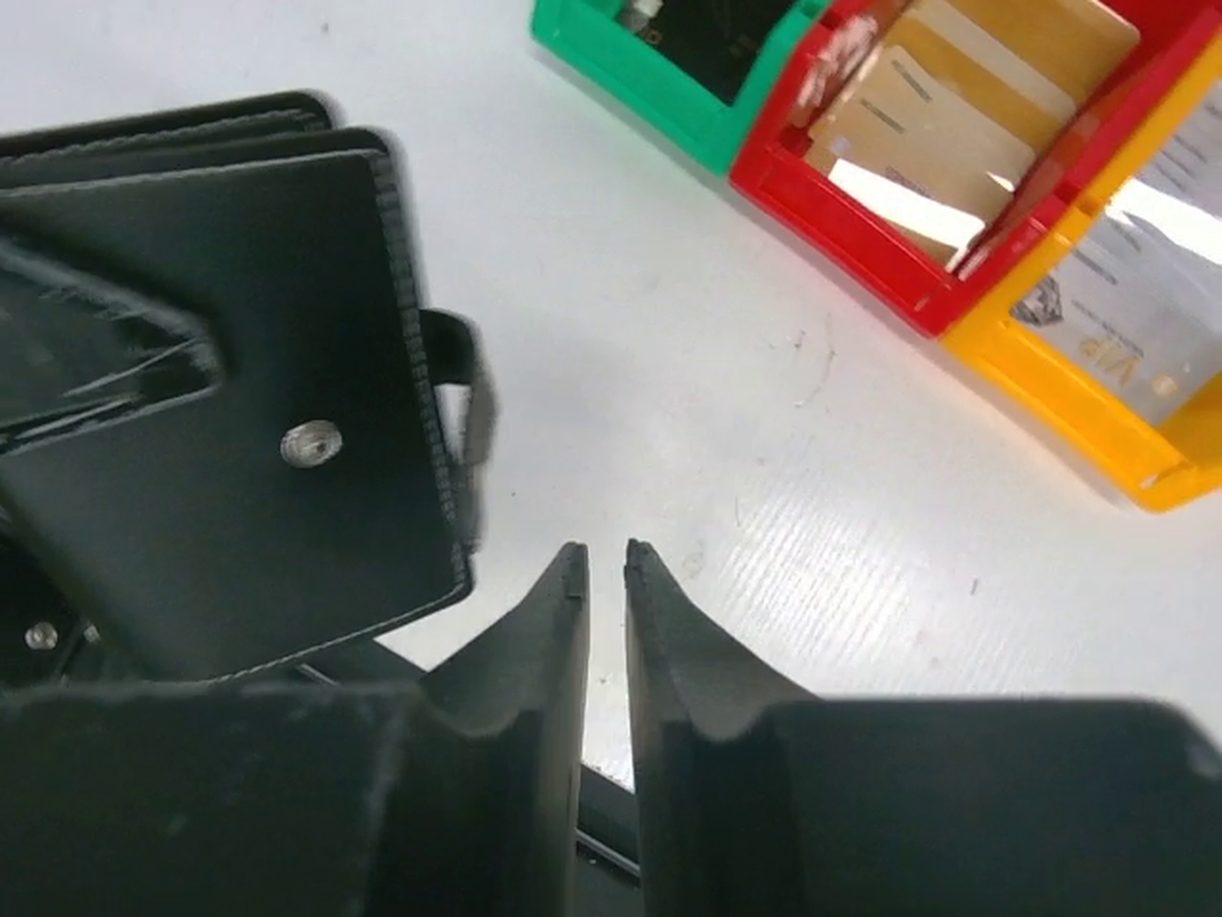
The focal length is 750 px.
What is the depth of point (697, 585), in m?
0.366
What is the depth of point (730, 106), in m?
0.324
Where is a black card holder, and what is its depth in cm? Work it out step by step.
Pixel: (235, 478)
Opposite edges: (193, 110), (280, 663)
Size in pixels = sqrt((280 - 193)**2 + (663 - 110)**2) = 560 px
Physical size ~ 10.7 cm
Depth = focal length * physical size / size in pixels = 750 * 10.7 / 560 = 14.3 cm
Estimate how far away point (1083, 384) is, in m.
0.306
